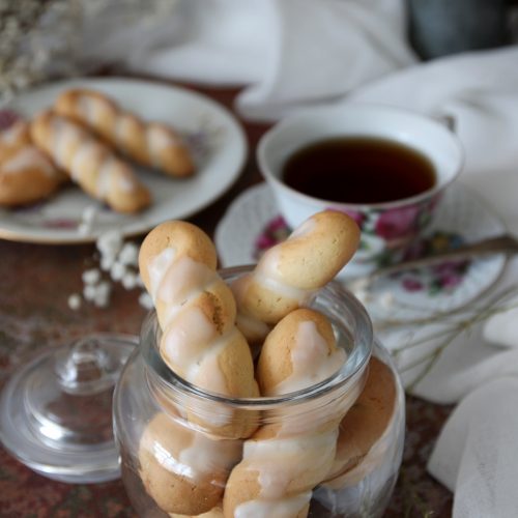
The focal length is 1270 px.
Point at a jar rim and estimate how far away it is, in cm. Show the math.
Pixel: (269, 402)
Edge pixels: (147, 369), (373, 340)
Size in the image = sqrt((373 - 147)^2 + (369 - 340)^2) = 228 px
Real size: about 8.1 cm
Distance = focal length * real size / size in the image = 1270 * 8.1 / 228 = 45.1 cm
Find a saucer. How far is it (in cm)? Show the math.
Pixel: (386, 291)
Edge pixels: (217, 231), (502, 268)
Size in the image = sqrt((502 - 217)^2 + (268 - 231)^2) = 287 px
Real size: about 14.9 cm
Distance = focal length * real size / size in the image = 1270 * 14.9 / 287 = 65.9 cm
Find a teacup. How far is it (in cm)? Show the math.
Pixel: (367, 211)
Edge pixels: (257, 149), (443, 191)
Size in the image = sqrt((443 - 257)^2 + (191 - 149)^2) = 191 px
Real size: about 10.0 cm
Distance = focal length * real size / size in the image = 1270 * 10.0 / 191 = 66.5 cm
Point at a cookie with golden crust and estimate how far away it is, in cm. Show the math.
Pixel: (199, 322)
Edge pixels: (164, 223), (238, 436)
Size in the image = sqrt((238 - 164)^2 + (436 - 223)^2) = 225 px
Real size: about 7.9 cm
Distance = focal length * real size / size in the image = 1270 * 7.9 / 225 = 44.6 cm
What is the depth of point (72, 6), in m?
0.861
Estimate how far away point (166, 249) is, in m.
0.452
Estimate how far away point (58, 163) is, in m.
0.728
